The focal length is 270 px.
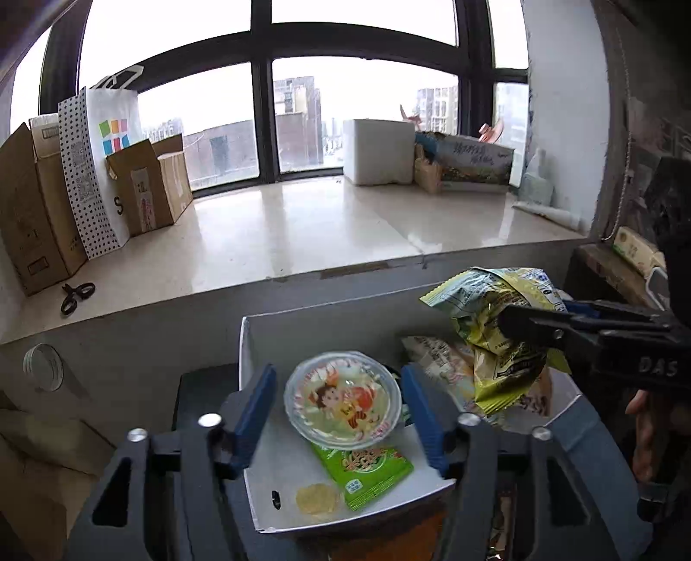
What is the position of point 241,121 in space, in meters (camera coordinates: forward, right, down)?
(0.612, -0.290, -0.522)

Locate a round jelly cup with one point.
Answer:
[343,403]

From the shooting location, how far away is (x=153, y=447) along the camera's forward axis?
61 millimetres

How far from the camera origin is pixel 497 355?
13.7 centimetres

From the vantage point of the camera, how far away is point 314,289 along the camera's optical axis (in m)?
0.323

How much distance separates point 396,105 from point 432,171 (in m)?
0.321

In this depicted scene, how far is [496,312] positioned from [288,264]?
0.251 metres

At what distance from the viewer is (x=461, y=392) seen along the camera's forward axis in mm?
244

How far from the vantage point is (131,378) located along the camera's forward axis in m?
0.319

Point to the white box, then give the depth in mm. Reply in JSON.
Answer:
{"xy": [258, 500], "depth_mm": 134}

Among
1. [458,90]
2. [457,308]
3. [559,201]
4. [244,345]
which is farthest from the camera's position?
[458,90]

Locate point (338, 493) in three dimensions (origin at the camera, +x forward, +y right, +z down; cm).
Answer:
(21.3, -0.2, 19.4)

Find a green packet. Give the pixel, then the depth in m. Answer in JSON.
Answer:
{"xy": [362, 468], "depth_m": 0.226}

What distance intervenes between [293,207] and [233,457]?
0.507 metres

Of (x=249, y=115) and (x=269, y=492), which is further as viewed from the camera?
(x=249, y=115)

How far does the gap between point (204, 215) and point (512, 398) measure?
0.617m

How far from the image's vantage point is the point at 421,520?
18.6 cm

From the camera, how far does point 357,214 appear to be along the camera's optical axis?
465mm

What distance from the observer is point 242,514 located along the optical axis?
193mm
